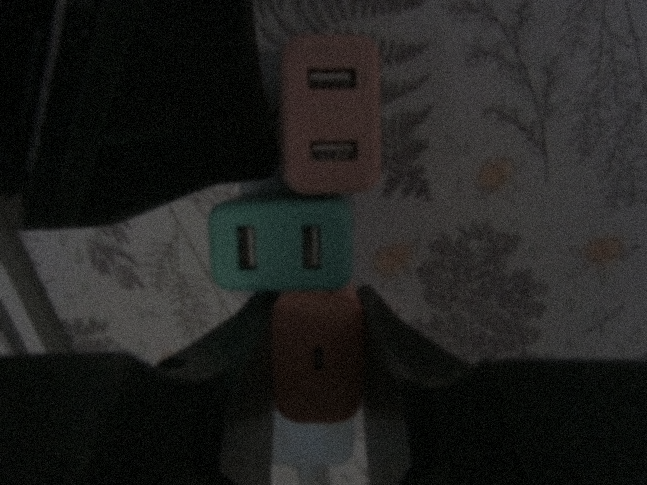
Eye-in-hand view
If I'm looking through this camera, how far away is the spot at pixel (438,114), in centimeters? 17.1 centimeters
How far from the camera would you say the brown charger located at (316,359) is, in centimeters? 11.7 centimeters
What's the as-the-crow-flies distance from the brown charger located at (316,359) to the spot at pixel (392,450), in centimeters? 5.4 centimeters
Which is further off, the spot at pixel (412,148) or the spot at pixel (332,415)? The spot at pixel (412,148)
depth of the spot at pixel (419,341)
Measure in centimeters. 9.0 centimeters
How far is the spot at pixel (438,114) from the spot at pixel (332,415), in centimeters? 12.8 centimeters
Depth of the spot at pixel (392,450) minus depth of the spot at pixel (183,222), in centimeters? -12.0 centimeters
